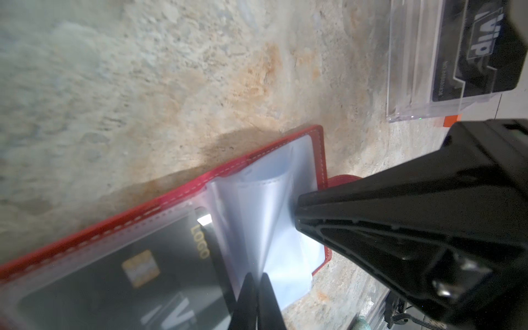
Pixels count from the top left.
Depth to the surface at x=376, y=22, please.

It's roughly 137 mm from the lens.

Estimate depth: the card holder at pixel x=322, y=154.

It's 125 mm away.

How far away from the viewer does the surface at x=467, y=57 sit?

Approximately 156 mm.

Identify whichever of the surface at x=424, y=138 and the surface at x=222, y=309 lies farther from the camera.

The surface at x=424, y=138, it's more distant.

